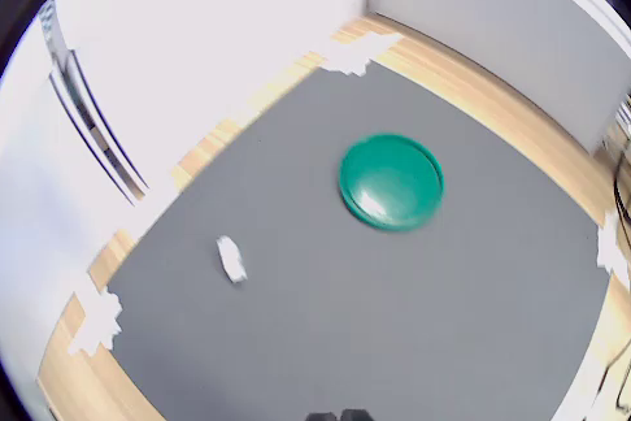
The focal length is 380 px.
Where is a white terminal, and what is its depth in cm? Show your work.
Pixel: (231, 260)
Edge pixels: (223, 235), (239, 282)
Apparent span = sqrt((239 - 223)^2 + (282 - 235)^2) = 50 px
True span ≈ 3.5 cm
Distance from the camera = focal length * true span / apparent span = 380 * 3.5 / 50 = 26.6 cm
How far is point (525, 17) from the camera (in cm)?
26.1
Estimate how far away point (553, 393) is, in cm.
21.2
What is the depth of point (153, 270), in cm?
26.3
